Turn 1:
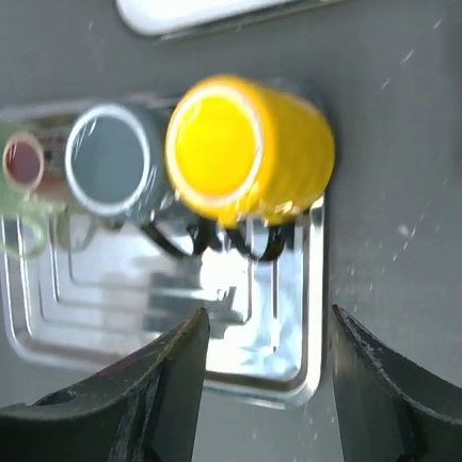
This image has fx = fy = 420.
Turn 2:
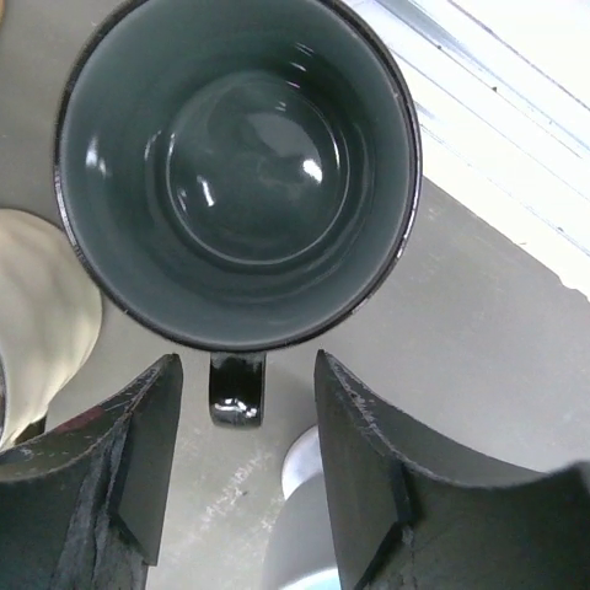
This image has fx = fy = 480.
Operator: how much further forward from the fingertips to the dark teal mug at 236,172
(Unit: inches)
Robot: 2.1
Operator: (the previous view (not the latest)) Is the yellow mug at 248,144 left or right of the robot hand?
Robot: left
